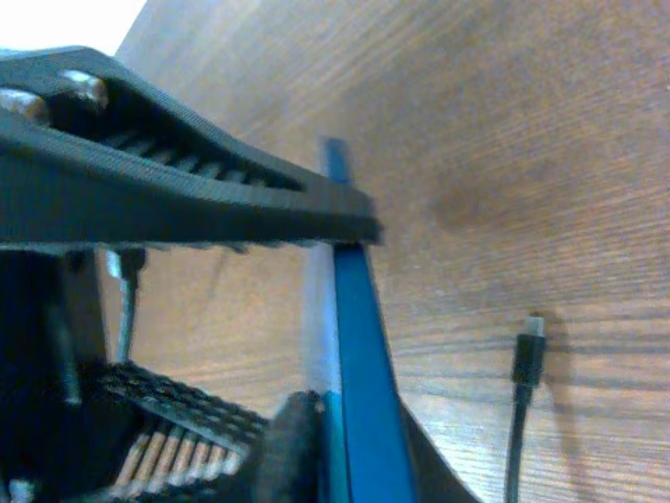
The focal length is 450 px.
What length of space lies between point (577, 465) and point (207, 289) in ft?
0.944

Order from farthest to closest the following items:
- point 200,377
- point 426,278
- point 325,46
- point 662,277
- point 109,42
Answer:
point 109,42, point 200,377, point 325,46, point 426,278, point 662,277

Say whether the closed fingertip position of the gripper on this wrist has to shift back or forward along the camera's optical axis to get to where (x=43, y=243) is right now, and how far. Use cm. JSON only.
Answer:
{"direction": "back", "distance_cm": 2.3}

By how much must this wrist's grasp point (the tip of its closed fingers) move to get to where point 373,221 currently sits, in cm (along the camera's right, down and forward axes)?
(0.5, -4.1, 0.1)

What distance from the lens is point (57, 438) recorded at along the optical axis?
13.2 cm

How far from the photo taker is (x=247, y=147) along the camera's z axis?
10.6cm

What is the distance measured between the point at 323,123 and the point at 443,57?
0.086 m

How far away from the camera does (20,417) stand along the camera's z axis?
121 millimetres

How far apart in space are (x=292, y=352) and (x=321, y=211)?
20.3 cm

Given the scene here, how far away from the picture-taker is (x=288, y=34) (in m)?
0.301

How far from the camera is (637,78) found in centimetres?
14.6

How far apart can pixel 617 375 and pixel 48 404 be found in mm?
177

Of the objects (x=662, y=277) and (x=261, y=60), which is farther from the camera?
(x=261, y=60)

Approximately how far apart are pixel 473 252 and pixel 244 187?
128 mm

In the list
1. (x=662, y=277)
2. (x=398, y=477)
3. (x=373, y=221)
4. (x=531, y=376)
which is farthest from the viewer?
(x=531, y=376)

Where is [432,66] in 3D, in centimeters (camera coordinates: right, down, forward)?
(4.6, -8.7, 21.0)

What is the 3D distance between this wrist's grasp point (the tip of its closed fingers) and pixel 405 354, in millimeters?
124

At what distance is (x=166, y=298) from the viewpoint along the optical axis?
1.408ft

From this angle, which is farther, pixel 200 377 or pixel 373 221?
pixel 200 377

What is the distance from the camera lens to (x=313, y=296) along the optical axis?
267 mm

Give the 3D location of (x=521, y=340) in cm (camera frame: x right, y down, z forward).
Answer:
(7.0, 3.3, 16.7)

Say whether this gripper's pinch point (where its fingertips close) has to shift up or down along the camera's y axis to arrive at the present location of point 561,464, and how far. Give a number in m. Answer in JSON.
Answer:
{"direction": "down", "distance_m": 0.042}

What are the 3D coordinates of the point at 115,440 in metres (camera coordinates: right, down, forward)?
(-0.064, 0.055, 0.134)

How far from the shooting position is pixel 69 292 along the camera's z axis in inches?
5.03

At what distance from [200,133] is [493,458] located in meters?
0.163

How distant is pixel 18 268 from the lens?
0.377 feet

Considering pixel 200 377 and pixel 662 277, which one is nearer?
pixel 662 277
